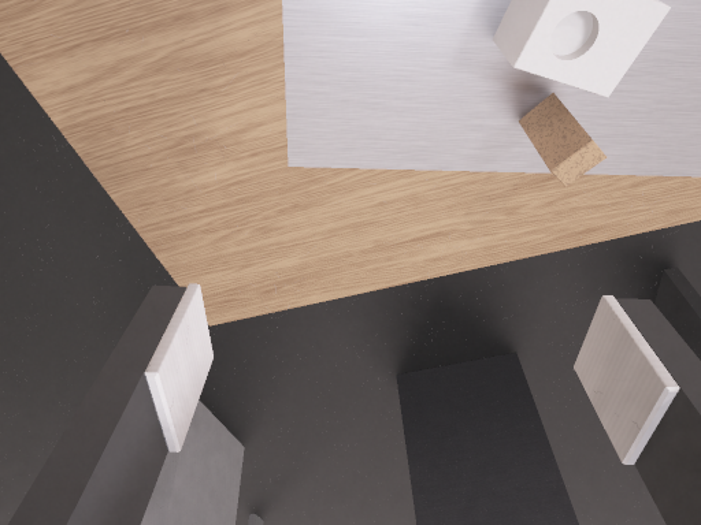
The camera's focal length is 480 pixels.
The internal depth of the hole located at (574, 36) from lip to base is 8 millimetres.
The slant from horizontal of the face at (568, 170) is 1 degree.
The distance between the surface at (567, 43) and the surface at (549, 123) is 61 millimetres.
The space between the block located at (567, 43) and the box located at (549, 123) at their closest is 20 millimetres.
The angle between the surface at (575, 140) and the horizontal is 90 degrees.
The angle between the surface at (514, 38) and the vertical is 0 degrees.
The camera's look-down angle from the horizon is 46 degrees.
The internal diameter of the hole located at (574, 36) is 27 millimetres.
